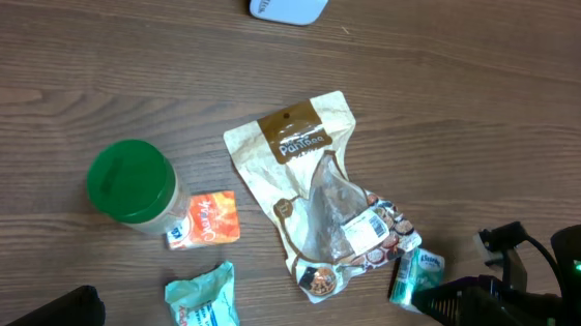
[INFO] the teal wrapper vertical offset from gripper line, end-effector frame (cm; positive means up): -19.1
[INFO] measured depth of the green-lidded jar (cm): 26.6
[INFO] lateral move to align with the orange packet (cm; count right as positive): -6.1
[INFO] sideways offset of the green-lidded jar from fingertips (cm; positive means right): -10.6
